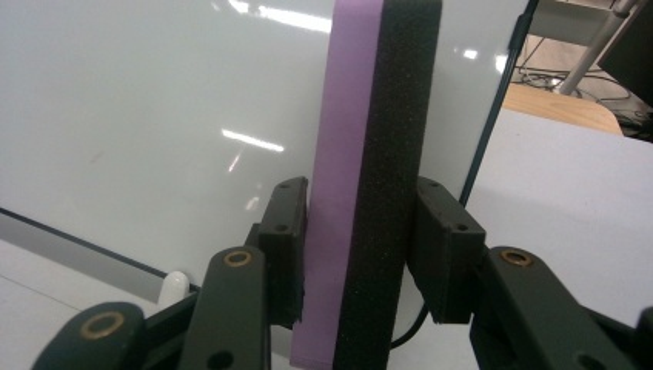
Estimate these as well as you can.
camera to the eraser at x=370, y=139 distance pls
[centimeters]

7.6

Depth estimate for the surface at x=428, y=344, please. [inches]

7.1

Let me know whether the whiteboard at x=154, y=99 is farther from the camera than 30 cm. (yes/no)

No.

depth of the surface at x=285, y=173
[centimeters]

14.7

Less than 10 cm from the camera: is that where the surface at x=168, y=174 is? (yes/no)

No.

